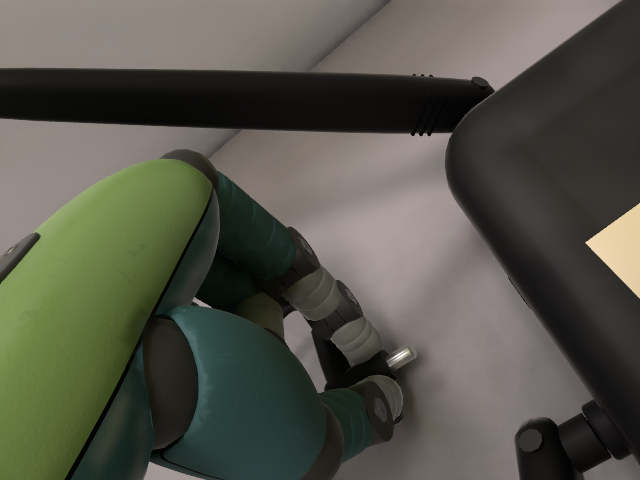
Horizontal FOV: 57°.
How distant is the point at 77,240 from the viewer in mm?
101

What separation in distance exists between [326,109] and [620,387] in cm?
10.2

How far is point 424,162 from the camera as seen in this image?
240mm

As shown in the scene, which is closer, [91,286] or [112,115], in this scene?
[91,286]

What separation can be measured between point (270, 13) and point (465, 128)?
0.149 metres

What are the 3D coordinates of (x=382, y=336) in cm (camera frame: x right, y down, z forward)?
(2.3, 3.6, 21.8)

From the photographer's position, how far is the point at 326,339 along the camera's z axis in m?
0.190

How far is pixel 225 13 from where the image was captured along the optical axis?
10.45 inches

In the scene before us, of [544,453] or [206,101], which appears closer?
[544,453]

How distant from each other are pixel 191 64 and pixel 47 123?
0.071 metres

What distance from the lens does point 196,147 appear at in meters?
0.311

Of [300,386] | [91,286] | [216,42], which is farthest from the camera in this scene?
[216,42]

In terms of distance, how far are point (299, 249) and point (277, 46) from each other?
0.152 metres

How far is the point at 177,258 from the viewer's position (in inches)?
4.33

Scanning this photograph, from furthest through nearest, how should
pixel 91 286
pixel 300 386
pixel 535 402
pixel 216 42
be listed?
pixel 216 42 → pixel 535 402 → pixel 300 386 → pixel 91 286

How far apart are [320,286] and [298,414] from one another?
0.069m

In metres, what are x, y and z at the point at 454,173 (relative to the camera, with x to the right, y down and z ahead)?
(0.036, -0.018, 0.158)

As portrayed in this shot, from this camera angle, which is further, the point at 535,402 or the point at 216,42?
the point at 216,42

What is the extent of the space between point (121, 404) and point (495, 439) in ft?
0.443

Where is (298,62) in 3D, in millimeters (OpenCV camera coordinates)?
(-11, -90, 298)

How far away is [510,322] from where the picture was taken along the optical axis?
7.71 inches

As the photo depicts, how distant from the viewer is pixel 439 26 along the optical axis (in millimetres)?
266

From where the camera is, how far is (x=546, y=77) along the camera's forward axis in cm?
15.3
